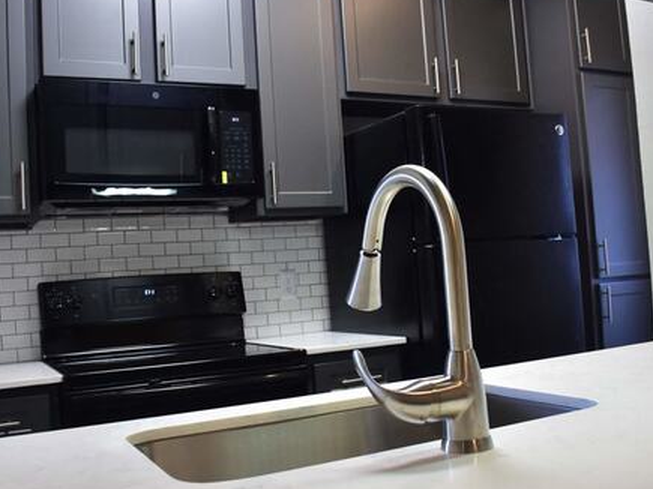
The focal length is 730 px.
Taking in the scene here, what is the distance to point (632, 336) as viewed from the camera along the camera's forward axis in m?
3.22

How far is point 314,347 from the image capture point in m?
2.59

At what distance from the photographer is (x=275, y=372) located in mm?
2432

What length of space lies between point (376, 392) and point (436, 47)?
2.54 metres

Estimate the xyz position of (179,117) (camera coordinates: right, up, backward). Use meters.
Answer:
(-0.52, 0.45, -2.63)

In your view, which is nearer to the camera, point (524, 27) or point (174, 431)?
point (174, 431)

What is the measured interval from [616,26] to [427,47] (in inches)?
37.1

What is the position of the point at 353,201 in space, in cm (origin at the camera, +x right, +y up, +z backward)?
(11, 17, -299)

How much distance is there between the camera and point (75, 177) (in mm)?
2440

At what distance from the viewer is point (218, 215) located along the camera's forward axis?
305cm

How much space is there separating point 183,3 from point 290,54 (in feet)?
1.43

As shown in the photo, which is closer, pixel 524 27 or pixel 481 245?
pixel 481 245

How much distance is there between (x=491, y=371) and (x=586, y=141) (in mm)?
2016

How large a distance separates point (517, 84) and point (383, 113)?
25.2 inches

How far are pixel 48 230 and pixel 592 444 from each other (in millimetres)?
2366

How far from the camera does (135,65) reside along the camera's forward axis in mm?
2609

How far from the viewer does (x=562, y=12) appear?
3.20 metres

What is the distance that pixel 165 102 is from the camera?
2601mm

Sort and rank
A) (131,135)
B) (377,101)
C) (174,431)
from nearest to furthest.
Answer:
(174,431) → (131,135) → (377,101)

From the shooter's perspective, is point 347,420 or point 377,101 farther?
point 377,101

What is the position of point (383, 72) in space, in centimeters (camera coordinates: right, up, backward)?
(24, 71, -303)

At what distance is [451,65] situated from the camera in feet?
10.4

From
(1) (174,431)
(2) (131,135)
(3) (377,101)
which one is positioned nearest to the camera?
(1) (174,431)
